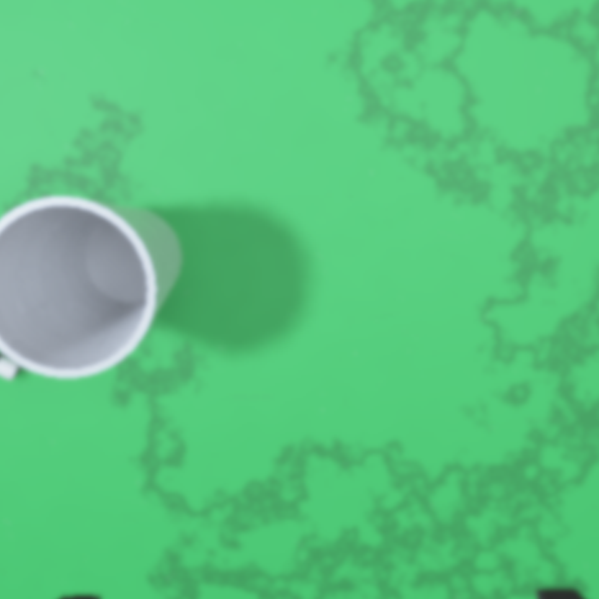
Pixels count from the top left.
> Quick sanity check: the cup near (73, 284) more than 300 millimetres out from the camera?
Yes.
> Quick sanity check: point (227, 165) more than 800 millimetres out from the camera?
No.
> Quick sanity check: point (487, 386) more than 240 millimetres out from the camera?
Yes.
> Quick sanity check: point (361, 492) more than 200 millimetres out from the camera?
Yes.
> Quick sanity check: point (440, 363) more than 960 millimetres out from the camera?
No.
> Quick sanity check: point (417, 304) more than 300 millimetres out from the camera?
Yes.
> I want to know how far point (476, 399) is from the camera. Answer in a sentence.
The estimated depth of point (476, 399) from the camera is 484 millimetres.
> From the camera, how far is point (191, 268)? Answer in a sentence.
Along the camera's viewing axis, point (191, 268) is 484 millimetres out.
